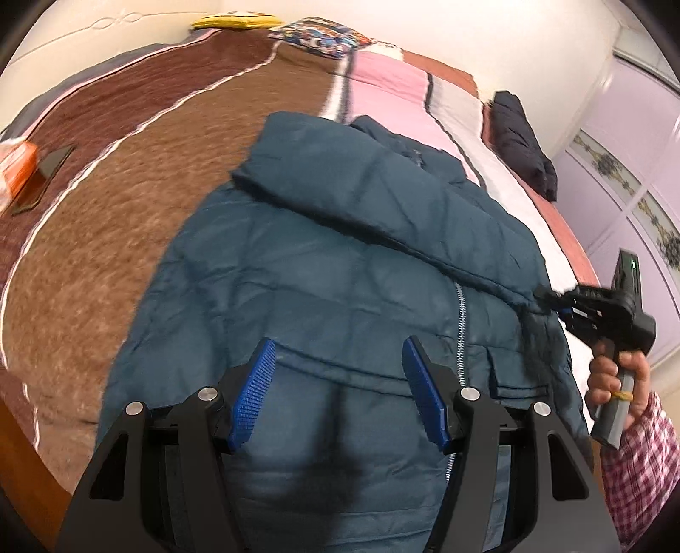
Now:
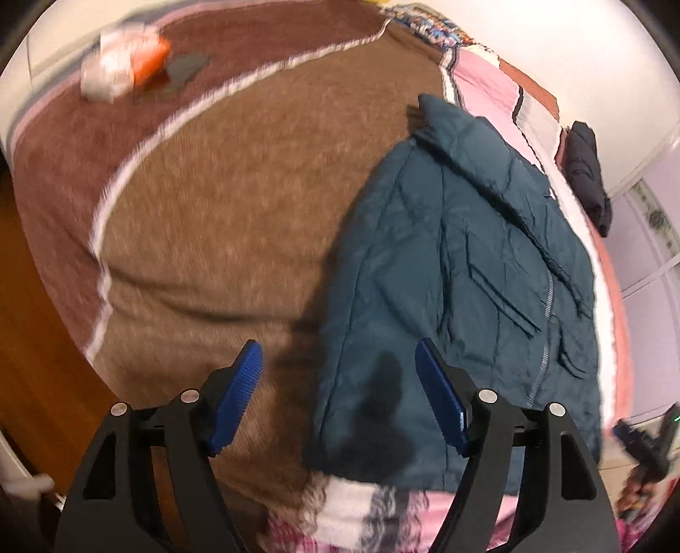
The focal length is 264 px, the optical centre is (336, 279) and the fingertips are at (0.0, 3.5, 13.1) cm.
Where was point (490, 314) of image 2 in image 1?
[313, 397]
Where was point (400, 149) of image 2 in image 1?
[212, 199]
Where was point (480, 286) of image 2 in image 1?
[287, 365]
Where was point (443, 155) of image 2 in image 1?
[258, 190]
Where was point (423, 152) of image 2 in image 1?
[239, 193]
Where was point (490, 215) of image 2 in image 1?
[331, 246]
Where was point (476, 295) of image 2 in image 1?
[277, 380]
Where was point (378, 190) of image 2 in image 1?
[163, 267]
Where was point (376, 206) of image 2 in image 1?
[155, 289]
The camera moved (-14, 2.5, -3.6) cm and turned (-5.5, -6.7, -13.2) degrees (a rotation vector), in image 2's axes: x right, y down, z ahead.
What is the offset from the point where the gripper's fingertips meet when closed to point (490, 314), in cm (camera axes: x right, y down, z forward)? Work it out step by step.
Match in image 1: (313, 397)
Lens distortion: too large to triangulate
Depth ≈ 19.5 cm
Right of the camera ≈ 13.1 cm
Down from the camera ≈ 3.0 cm
From the fingertips = (right, down, depth) − fingertips = (13.1, 3.0, 19.5) − (0.0, 3.5, 13.1) = (13.1, -0.5, 6.4) cm
Would closing now pinch that exact spot? no
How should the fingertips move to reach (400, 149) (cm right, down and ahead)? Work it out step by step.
Match in image 1: (212, 199)
Lens distortion: too large to triangulate
Depth ≈ 25.8 cm
Right of the camera ≈ 7.0 cm
Down from the camera ≈ -14.2 cm
From the fingertips = (right, down, depth) − fingertips = (7.0, -14.2, 25.8) − (0.0, 3.5, 13.1) = (7.0, -17.7, 12.7) cm
Would closing now pinch that exact spot? no
